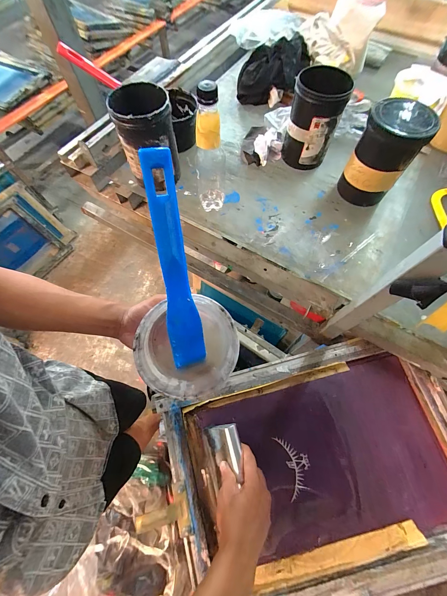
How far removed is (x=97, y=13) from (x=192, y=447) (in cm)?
253.6

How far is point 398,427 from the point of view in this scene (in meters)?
0.474

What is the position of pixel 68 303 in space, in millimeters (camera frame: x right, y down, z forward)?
(-229, 9, 360)

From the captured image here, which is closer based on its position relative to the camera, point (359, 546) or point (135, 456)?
point (359, 546)

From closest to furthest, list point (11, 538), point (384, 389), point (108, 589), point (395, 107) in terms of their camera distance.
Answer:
1. point (11, 538)
2. point (395, 107)
3. point (384, 389)
4. point (108, 589)

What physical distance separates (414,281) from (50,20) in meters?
1.418

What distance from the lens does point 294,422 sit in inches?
19.90

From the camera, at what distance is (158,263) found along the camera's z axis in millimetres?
1443

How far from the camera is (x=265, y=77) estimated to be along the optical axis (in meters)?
0.653

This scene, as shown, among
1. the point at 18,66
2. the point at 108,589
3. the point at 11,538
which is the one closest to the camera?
the point at 11,538

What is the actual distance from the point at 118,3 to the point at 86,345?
2.359m

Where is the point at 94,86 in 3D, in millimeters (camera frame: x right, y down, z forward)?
(-547, -897, 1040)

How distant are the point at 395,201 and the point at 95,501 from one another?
2.846 feet

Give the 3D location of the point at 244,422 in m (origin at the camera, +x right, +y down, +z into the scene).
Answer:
(0.044, 0.264, 0.518)

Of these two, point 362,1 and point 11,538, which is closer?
point 11,538

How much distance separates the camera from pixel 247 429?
1.683 ft

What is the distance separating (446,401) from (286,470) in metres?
0.341

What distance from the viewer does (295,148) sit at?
566 millimetres

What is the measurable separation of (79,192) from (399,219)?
1.774m

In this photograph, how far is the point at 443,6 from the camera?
788 millimetres

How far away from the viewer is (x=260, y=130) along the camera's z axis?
62.7 cm

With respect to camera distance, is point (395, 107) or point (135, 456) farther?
point (135, 456)

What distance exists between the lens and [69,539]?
0.397 m
